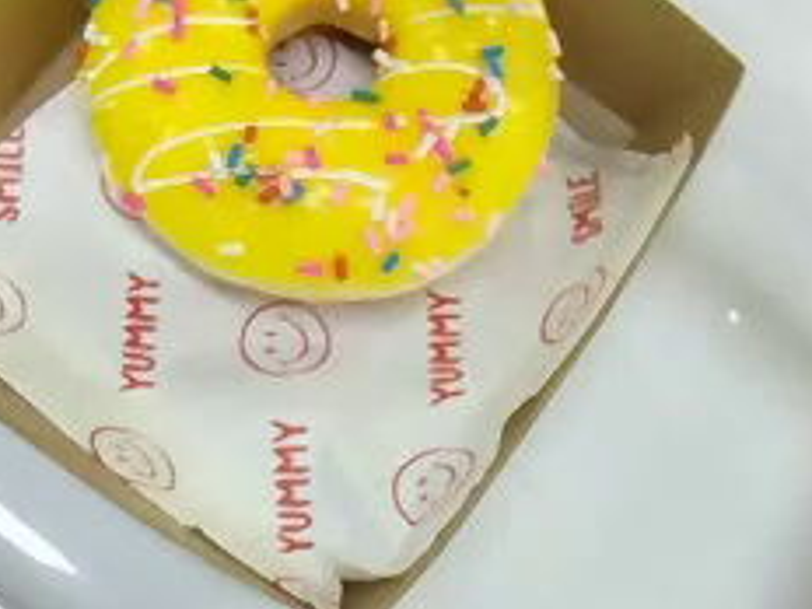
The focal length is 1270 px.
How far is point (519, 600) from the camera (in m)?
0.247
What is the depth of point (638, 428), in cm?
25.6
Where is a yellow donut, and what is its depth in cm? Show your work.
Position in the image: (302, 197)
Edges: (84, 46), (556, 105)
Span in the image = √((556 - 84)² + (105 - 46)²) = 476 px
True span ≈ 9.1 cm
Distance = focal length · true span / span in the image = 1270 · 9.1 / 476 = 24.3 cm
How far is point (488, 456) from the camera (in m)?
0.228
